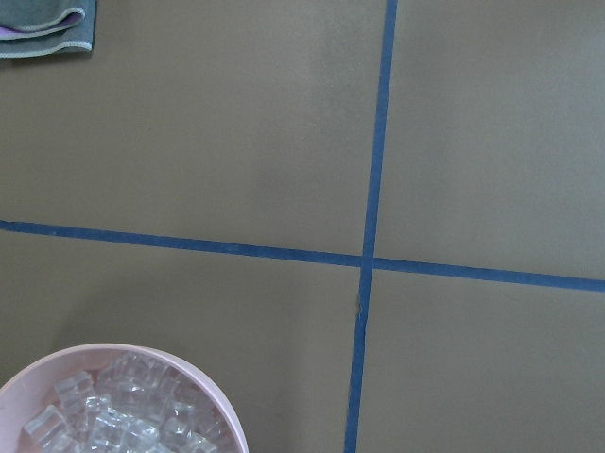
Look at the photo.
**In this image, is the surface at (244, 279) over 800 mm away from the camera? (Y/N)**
N

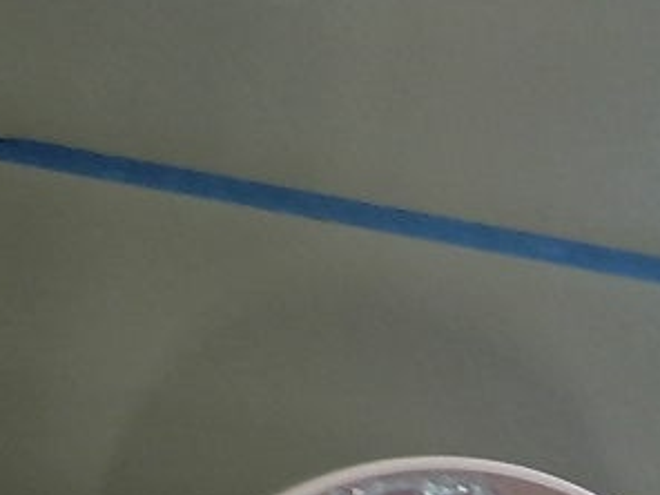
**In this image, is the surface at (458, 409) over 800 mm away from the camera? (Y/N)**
N

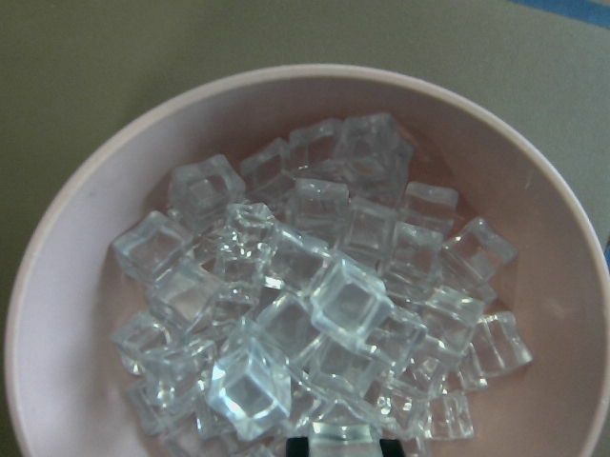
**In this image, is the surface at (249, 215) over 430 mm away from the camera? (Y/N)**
N

